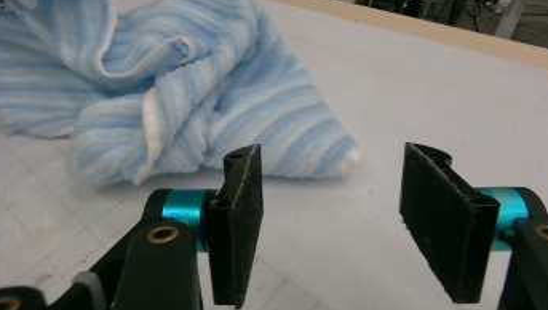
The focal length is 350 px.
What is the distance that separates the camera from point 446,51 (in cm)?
30.2

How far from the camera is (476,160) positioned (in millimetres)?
211

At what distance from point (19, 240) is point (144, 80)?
0.397 feet

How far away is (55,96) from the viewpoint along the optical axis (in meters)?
0.288

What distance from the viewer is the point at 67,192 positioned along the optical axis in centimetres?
23.5

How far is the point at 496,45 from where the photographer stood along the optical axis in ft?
1.075

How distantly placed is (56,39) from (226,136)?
0.489 feet

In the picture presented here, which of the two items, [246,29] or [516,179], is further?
[246,29]

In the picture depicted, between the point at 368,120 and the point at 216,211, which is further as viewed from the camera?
the point at 368,120

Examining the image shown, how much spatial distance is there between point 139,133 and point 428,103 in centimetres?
20.4

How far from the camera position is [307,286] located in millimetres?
169

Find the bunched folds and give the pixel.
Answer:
(158,88)

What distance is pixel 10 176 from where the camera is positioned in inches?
10.00

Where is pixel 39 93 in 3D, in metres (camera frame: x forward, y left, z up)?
(0.288, 0.186, 0.049)

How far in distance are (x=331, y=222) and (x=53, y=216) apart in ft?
0.560

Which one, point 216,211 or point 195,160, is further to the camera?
point 195,160

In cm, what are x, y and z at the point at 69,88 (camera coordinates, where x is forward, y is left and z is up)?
(28.5, 16.1, 5.2)

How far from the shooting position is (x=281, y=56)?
0.822ft
